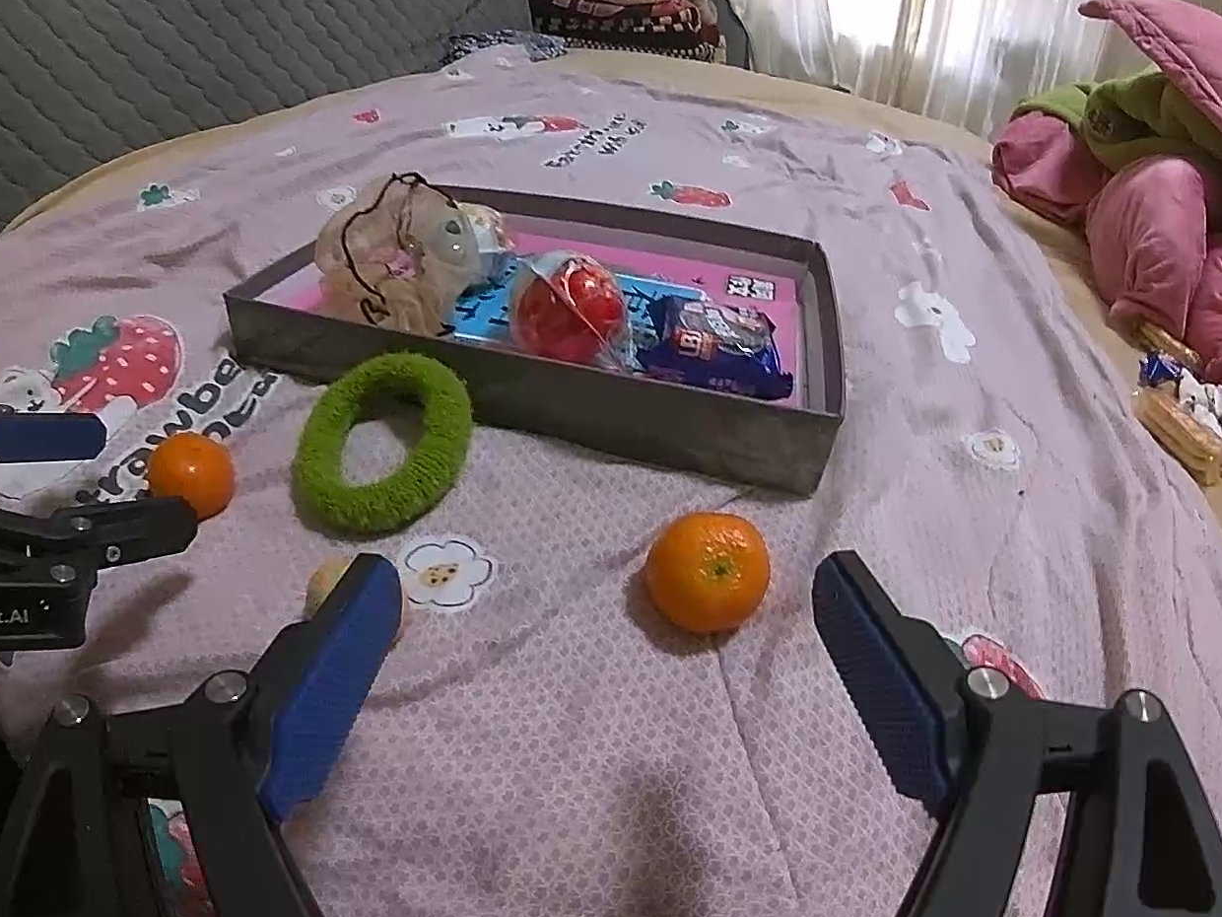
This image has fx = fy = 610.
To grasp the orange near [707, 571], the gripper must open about 0.039 m.
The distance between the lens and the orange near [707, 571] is 0.176 m.
